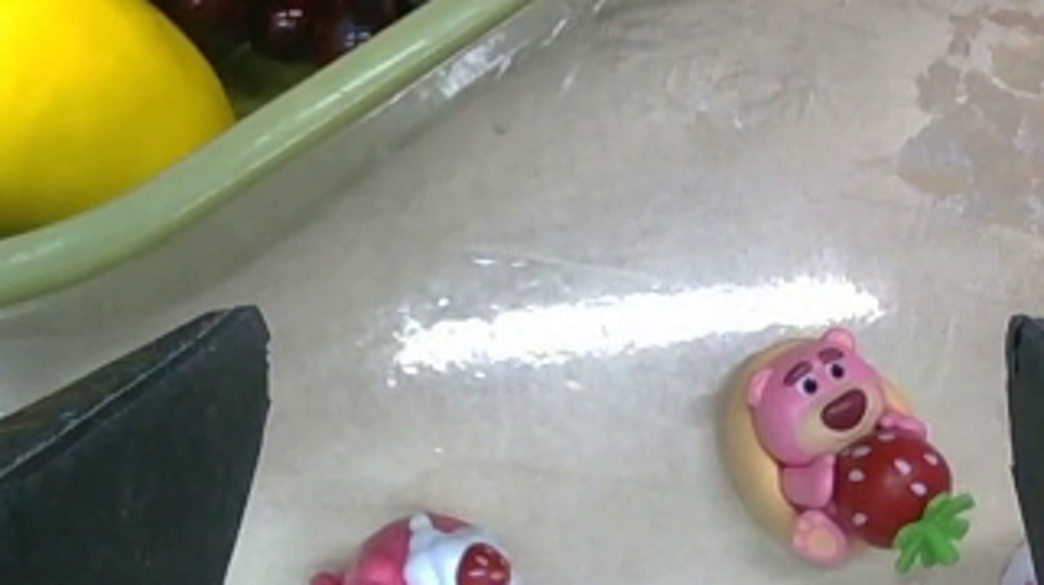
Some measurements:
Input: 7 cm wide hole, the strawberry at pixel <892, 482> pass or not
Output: yes
